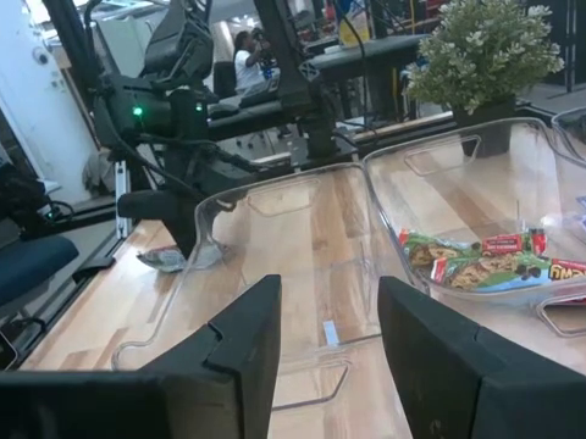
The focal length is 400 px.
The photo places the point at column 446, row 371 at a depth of 67 millimeters.
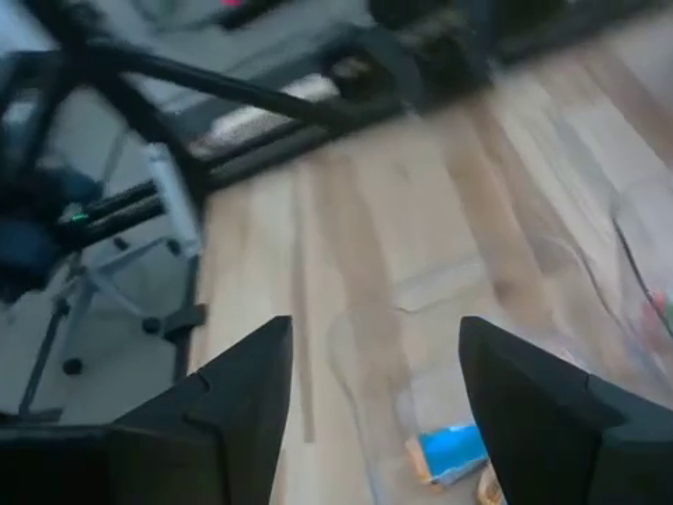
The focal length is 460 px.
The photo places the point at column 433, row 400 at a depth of 361 millimeters.
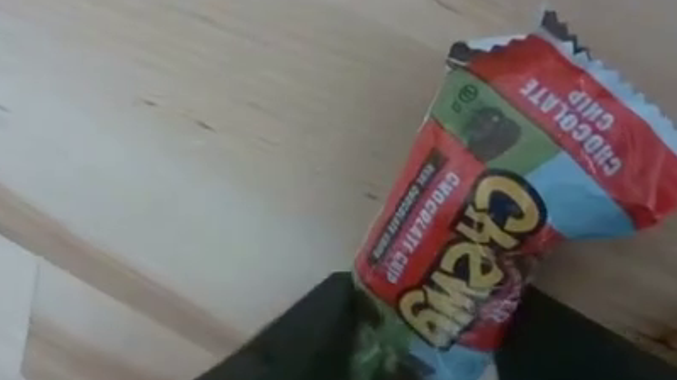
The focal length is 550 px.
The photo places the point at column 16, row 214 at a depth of 133 millimeters.
